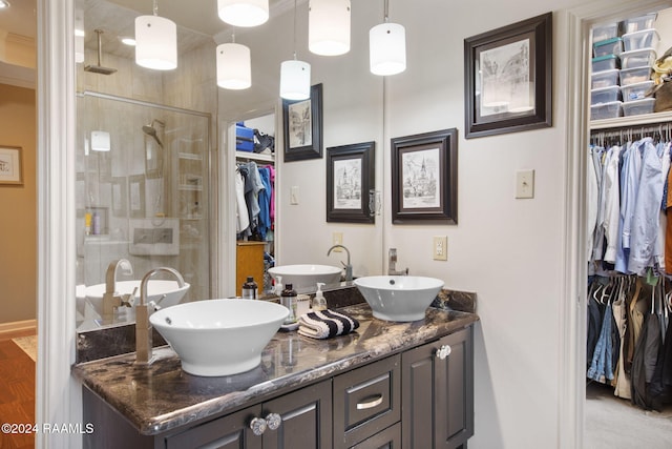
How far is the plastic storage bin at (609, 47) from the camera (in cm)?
283.6
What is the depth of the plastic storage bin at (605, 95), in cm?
289.3
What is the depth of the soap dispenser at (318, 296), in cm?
187.0
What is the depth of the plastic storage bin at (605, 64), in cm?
286.1
